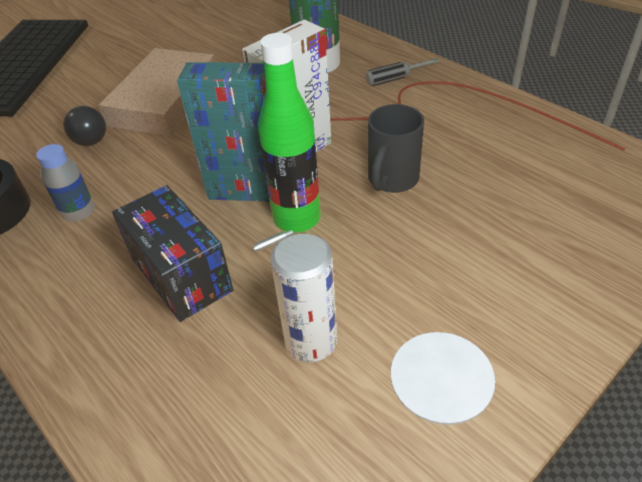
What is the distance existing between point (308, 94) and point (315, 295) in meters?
0.334

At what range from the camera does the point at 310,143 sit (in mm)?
629

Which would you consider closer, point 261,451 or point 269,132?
point 261,451

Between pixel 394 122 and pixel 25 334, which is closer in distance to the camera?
pixel 25 334

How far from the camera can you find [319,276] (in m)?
0.490

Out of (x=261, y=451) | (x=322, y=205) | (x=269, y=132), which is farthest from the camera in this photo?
(x=322, y=205)

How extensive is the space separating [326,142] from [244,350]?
346 millimetres

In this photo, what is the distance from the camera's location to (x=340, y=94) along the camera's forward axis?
35.88 inches

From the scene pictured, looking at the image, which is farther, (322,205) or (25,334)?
(322,205)

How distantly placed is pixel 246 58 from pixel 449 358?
40.7 centimetres

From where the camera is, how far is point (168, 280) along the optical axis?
576 millimetres

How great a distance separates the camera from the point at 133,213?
24.82 inches

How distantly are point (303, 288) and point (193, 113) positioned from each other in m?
0.280

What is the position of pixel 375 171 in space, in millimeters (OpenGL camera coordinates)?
(64, 82, -685)

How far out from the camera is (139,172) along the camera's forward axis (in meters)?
0.805

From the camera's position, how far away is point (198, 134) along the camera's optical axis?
682 mm

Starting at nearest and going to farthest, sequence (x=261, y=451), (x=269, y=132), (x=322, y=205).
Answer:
(x=261, y=451) < (x=269, y=132) < (x=322, y=205)

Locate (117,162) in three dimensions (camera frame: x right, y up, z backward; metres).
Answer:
(-0.284, 0.110, -0.823)

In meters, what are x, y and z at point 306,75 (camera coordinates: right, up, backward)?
(-0.018, 0.204, -0.724)

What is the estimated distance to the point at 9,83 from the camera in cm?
95.4

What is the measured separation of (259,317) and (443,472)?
9.45 inches

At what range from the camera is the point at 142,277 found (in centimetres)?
67.1

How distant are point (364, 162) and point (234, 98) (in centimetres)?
22.1
